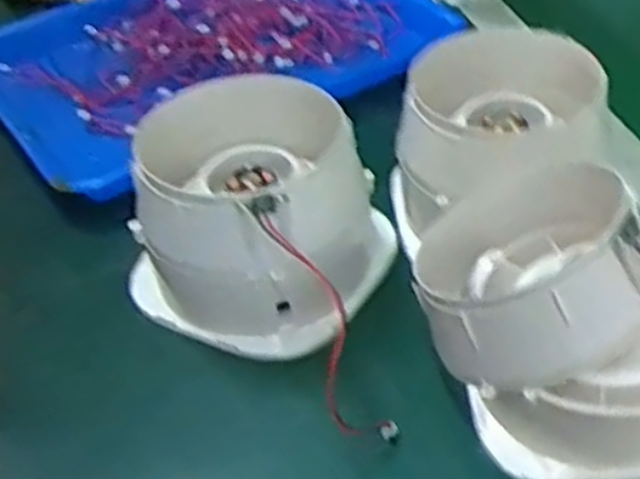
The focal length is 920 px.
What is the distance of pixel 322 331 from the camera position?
20.16 inches

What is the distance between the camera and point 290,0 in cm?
76.8

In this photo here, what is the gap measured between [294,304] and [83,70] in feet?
1.268

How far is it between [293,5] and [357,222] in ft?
0.966

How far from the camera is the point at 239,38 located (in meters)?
0.788

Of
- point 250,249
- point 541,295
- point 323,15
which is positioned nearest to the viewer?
point 541,295

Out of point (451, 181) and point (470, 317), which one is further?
point (451, 181)

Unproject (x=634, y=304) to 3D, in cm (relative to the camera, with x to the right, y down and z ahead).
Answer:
(14.1, 3.0, 39.8)

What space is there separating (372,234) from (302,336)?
0.082 meters

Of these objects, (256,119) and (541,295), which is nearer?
(541,295)

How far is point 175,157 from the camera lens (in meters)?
0.550

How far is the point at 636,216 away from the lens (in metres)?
0.402

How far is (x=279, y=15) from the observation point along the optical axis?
29.93 inches

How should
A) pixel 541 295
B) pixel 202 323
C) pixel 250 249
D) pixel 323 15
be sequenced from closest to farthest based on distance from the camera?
pixel 541 295, pixel 250 249, pixel 202 323, pixel 323 15

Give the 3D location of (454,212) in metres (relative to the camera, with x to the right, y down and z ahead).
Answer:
(0.072, -0.014, 0.488)

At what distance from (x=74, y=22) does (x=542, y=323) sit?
0.523 meters

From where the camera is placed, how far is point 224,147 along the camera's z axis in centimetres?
54.8

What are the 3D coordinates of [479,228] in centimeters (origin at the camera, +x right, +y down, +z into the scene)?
(8.6, -0.6, 49.2)

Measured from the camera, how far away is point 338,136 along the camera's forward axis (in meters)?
0.495

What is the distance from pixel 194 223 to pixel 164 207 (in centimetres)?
1.9

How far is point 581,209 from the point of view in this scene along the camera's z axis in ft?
1.611

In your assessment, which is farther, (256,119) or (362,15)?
(362,15)

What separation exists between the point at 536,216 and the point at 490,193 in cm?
2.9
